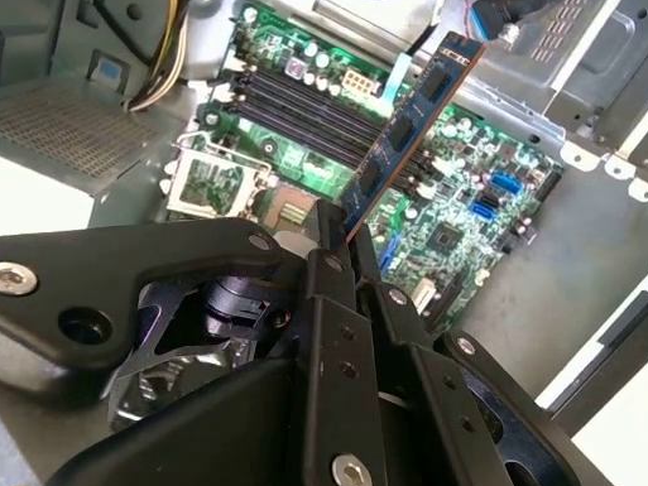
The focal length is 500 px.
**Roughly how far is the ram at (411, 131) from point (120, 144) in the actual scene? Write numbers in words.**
One hundred ninety-five millimetres.

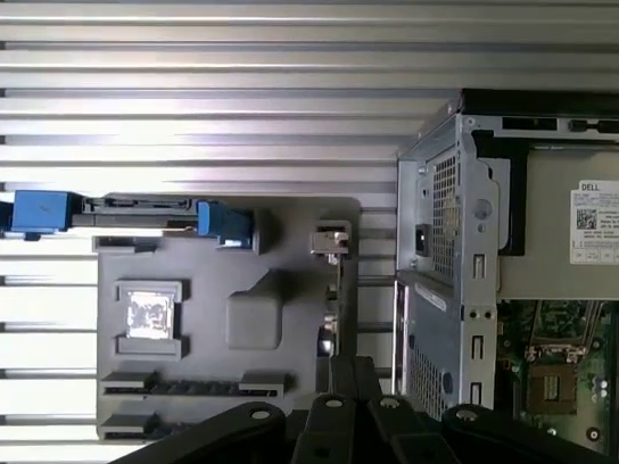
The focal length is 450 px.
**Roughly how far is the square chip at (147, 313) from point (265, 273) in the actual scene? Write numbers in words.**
One hundred millimetres.

